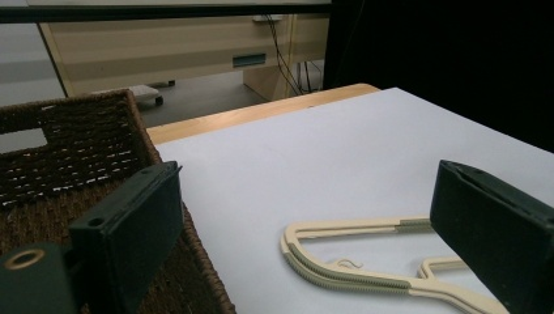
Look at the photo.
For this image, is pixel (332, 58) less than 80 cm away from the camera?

no

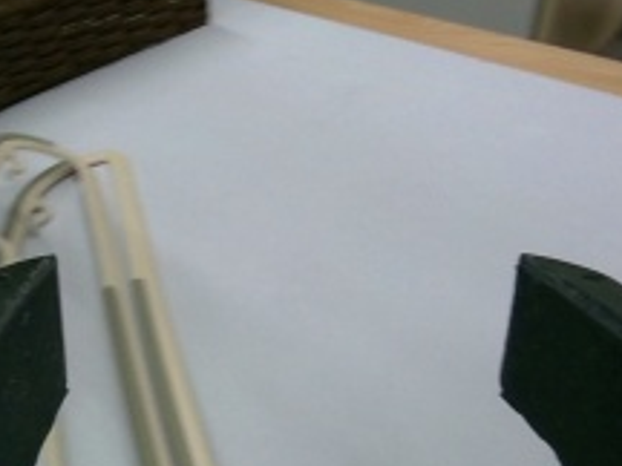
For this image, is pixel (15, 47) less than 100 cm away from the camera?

yes

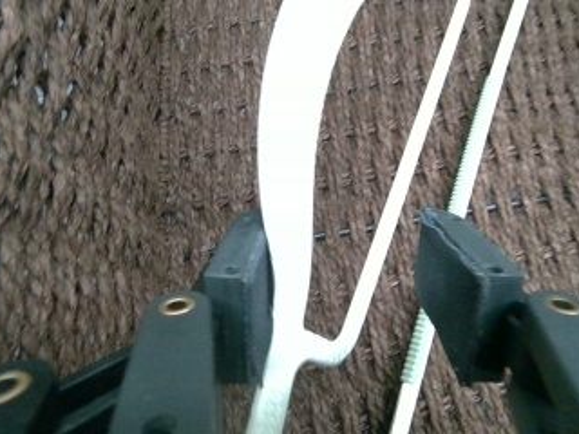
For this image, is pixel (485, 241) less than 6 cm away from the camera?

no

